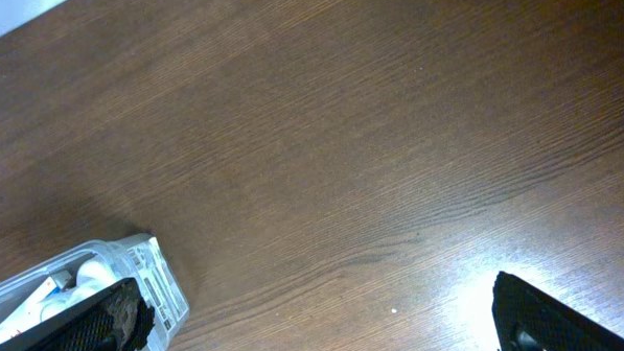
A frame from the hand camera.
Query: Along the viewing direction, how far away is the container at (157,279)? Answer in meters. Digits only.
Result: 0.348
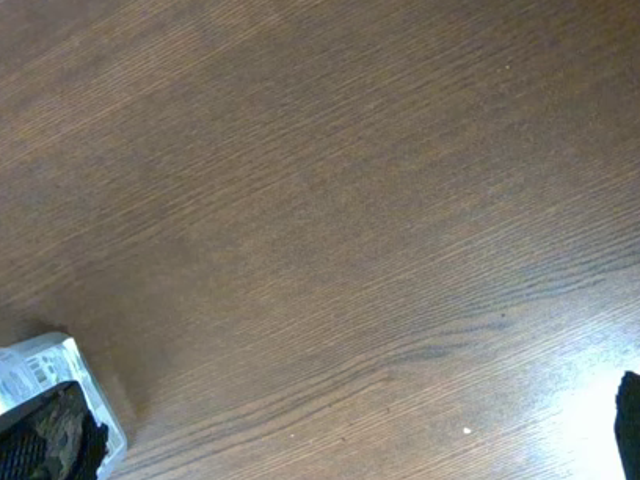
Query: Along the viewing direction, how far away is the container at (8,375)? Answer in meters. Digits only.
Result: 0.315
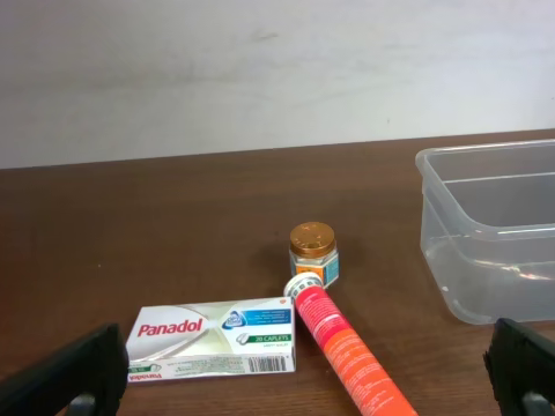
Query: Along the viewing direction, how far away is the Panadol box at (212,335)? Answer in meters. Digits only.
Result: 0.272
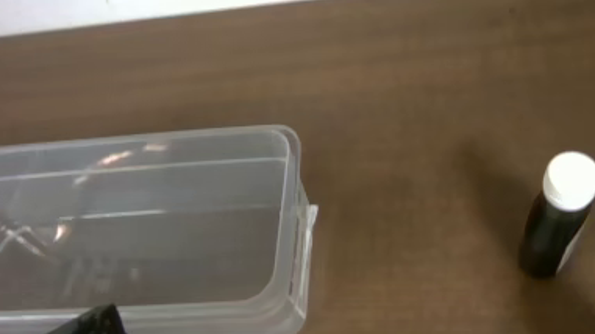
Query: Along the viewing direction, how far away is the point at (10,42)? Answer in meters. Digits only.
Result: 0.687
